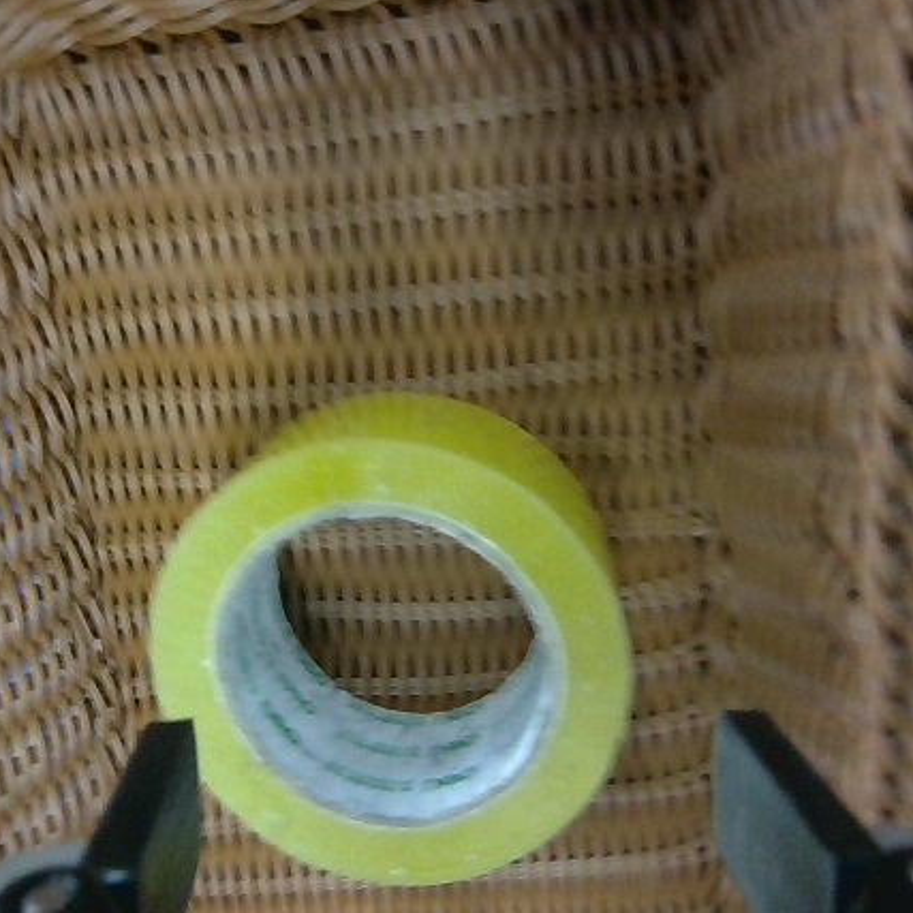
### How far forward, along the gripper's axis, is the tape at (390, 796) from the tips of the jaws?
8.1 cm.

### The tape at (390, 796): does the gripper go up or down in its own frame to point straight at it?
Down.

